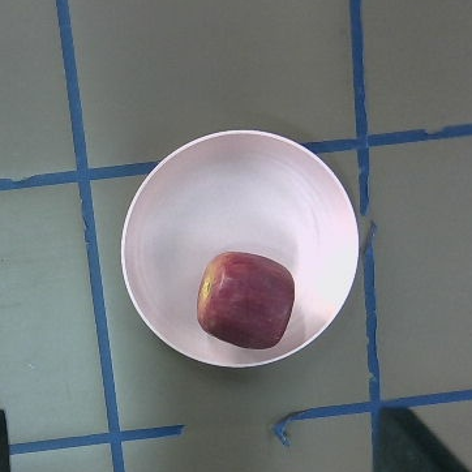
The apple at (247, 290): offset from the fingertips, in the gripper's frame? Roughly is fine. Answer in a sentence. It's 6 cm right, 3 cm down and 30 cm forward in the gripper's frame.
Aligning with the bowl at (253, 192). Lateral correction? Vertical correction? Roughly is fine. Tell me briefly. Roughly 7 cm right and 3 cm up.
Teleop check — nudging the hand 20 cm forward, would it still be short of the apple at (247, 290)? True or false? True
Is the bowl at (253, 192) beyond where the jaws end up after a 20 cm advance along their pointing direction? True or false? True
